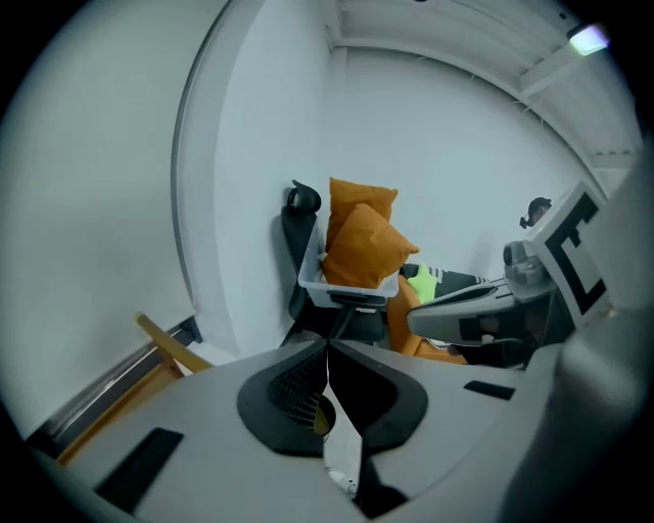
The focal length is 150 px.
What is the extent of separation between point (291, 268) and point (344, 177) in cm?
86.4

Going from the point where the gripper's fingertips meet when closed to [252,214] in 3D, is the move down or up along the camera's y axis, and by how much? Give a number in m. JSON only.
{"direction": "up", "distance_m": 0.249}

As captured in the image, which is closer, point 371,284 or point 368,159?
point 371,284

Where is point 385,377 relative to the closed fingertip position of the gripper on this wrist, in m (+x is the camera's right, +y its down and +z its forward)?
(0.019, -0.001, -0.051)

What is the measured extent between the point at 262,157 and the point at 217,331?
0.728 metres

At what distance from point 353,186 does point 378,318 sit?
783 millimetres

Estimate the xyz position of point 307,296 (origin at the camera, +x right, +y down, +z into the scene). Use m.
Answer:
(-0.100, 0.169, 0.793)

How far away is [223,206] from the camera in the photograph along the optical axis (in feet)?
1.275

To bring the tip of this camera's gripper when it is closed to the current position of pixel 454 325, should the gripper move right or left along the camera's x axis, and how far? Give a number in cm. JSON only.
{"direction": "right", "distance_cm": 9.3}

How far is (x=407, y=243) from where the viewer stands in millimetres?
566

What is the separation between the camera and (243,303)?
1.864ft

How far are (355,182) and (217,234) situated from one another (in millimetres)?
1144

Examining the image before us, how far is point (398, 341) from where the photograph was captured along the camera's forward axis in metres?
0.991

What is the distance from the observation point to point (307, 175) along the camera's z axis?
1.015 m

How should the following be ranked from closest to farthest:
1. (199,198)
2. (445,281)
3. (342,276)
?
(199,198)
(342,276)
(445,281)

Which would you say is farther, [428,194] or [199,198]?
[428,194]

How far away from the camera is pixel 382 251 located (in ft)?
2.003

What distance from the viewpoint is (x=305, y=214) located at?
0.855m

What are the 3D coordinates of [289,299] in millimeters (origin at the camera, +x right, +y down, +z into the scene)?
(-267, 258, 1097)

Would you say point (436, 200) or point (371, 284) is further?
point (436, 200)

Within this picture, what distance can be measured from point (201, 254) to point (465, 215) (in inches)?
73.04

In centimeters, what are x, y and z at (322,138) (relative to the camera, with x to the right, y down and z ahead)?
(-3.2, -106.2, 108.4)

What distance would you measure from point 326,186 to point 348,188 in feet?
1.694

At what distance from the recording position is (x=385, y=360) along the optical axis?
7.3 cm

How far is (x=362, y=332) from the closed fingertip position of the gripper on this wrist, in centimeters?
74.3

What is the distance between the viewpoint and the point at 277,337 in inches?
37.74

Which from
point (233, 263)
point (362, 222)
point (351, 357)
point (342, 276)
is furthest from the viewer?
point (342, 276)
